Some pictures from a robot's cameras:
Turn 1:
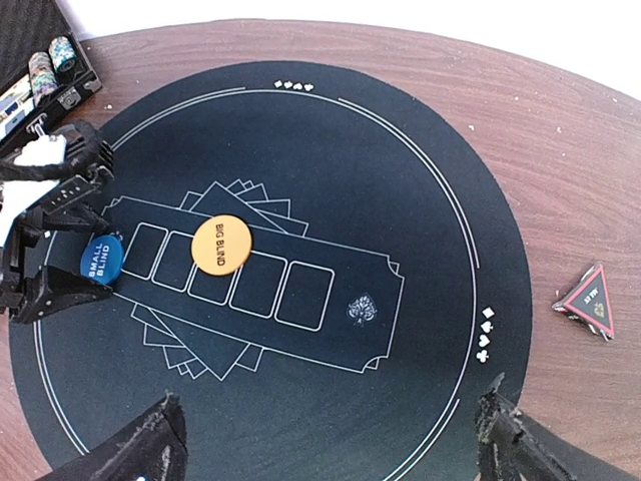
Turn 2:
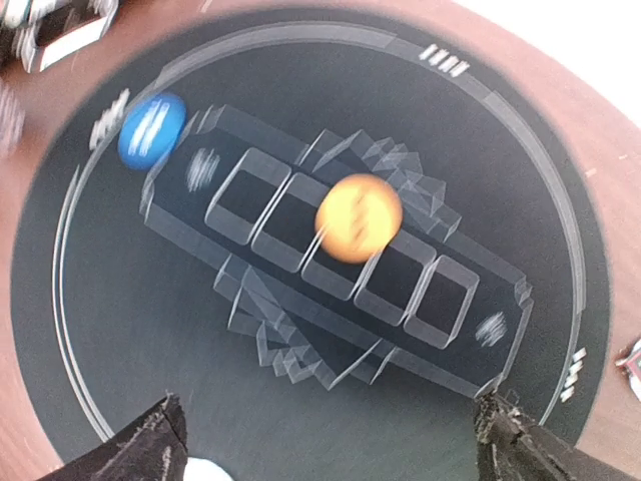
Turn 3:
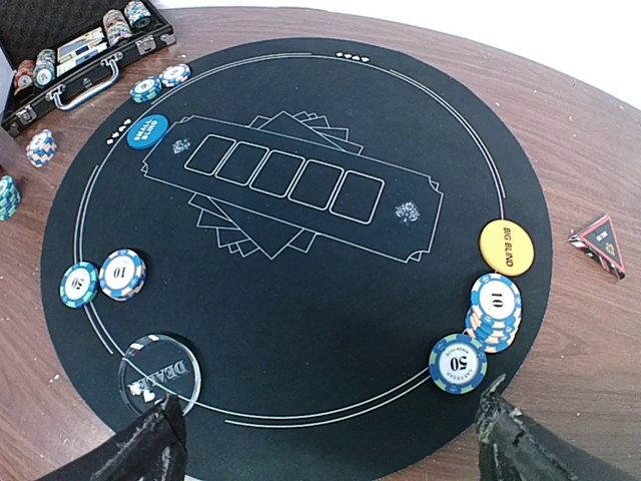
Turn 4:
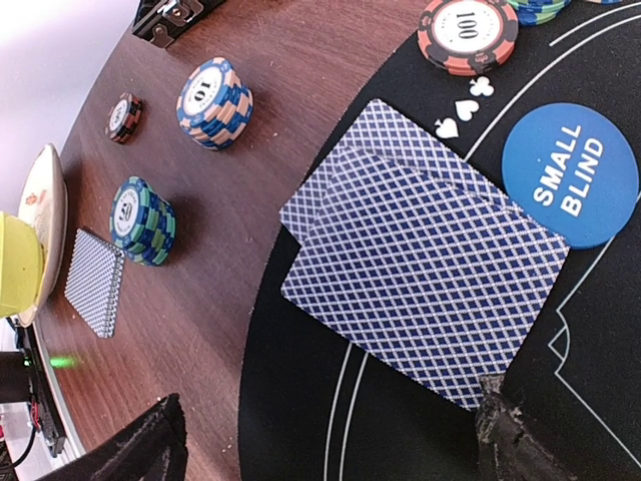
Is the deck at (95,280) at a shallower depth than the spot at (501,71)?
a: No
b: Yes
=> a
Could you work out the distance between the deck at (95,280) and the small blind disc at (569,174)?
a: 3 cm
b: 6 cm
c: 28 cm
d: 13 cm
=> c
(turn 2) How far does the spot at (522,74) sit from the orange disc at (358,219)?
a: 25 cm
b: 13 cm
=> a
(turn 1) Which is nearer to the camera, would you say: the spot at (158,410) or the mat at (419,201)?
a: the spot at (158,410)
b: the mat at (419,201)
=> a
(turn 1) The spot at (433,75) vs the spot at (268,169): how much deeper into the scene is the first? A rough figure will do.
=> 5 cm
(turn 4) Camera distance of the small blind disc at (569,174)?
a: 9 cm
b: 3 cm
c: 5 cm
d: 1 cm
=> a
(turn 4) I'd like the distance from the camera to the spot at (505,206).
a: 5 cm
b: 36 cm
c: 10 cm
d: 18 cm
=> c
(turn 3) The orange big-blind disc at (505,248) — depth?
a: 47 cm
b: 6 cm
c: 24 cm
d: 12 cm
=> c
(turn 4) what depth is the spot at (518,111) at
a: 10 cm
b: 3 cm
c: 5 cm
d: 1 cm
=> a
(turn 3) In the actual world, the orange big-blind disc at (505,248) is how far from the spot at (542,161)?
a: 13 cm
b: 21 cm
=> a
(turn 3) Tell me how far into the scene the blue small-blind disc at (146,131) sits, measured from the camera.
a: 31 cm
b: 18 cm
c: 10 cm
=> a
